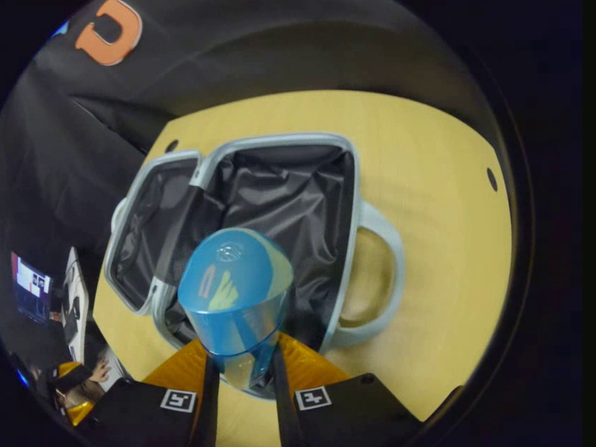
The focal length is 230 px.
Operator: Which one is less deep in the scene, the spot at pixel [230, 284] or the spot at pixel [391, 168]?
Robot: the spot at pixel [230, 284]
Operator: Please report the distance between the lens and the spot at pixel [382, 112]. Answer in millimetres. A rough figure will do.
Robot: around 390 mm
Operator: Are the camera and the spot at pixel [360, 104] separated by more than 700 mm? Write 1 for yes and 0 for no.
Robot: 0
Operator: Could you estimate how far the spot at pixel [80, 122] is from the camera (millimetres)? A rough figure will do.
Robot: around 343 mm
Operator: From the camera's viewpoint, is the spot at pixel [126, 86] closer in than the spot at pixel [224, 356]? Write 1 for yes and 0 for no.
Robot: 0
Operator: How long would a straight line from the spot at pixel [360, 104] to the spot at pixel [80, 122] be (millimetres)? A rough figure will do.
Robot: around 670 mm
